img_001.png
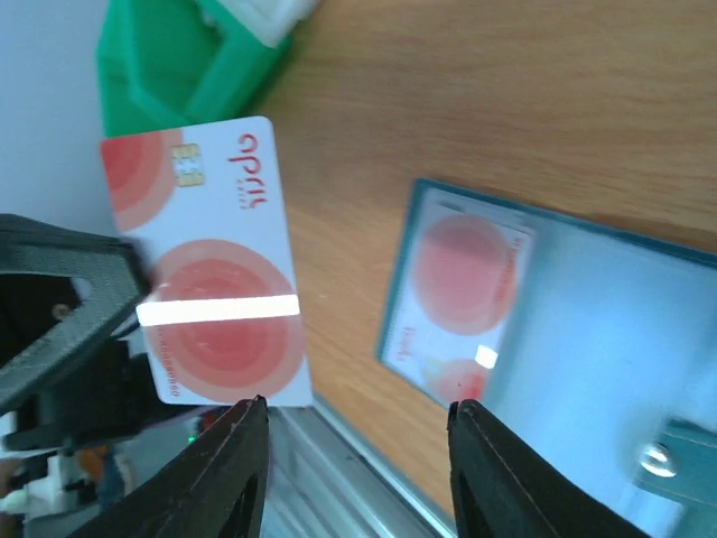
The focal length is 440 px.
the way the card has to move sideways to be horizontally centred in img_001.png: right.
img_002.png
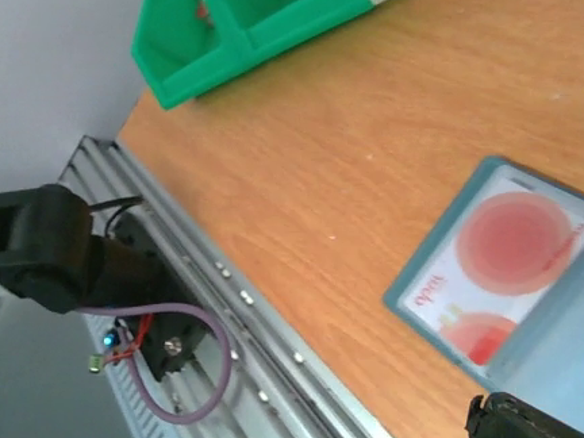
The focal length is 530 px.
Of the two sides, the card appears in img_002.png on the right.
